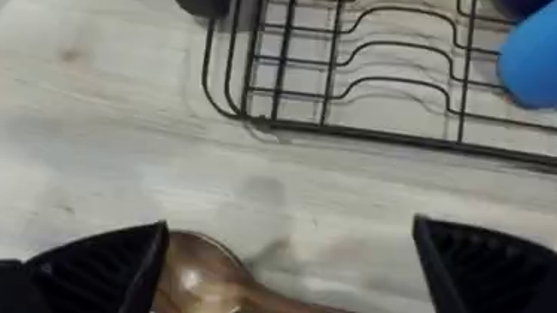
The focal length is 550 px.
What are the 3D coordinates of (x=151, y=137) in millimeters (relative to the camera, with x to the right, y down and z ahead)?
(-105, -15, 454)

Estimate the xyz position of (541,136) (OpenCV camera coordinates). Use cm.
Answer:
(21.3, -1.6, 44.1)

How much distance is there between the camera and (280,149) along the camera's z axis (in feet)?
1.471

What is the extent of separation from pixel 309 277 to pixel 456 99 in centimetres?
19.0

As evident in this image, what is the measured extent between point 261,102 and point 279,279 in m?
0.146

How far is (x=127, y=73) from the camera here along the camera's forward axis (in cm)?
46.5

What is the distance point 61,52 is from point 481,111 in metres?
0.355

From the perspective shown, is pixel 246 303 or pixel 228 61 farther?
pixel 228 61

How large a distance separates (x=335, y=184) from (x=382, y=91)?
0.086 m

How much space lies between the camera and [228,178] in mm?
446

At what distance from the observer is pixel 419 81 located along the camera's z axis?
1.479ft

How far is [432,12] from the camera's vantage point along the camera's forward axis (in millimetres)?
461

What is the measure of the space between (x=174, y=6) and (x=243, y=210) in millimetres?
185

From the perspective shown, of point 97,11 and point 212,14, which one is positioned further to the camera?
point 97,11

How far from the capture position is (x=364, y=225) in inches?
17.11

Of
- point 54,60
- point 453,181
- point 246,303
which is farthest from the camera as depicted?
point 54,60

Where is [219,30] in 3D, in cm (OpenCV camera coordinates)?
(-5.0, -10.6, 46.9)

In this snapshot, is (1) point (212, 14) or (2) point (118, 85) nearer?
(1) point (212, 14)

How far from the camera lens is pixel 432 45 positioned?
45.7 cm

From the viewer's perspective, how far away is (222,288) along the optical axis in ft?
1.346

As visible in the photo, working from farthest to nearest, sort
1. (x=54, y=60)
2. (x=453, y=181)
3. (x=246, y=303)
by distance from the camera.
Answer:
1. (x=54, y=60)
2. (x=453, y=181)
3. (x=246, y=303)

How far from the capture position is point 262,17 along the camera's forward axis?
466mm

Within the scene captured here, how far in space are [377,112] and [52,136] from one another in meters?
0.270
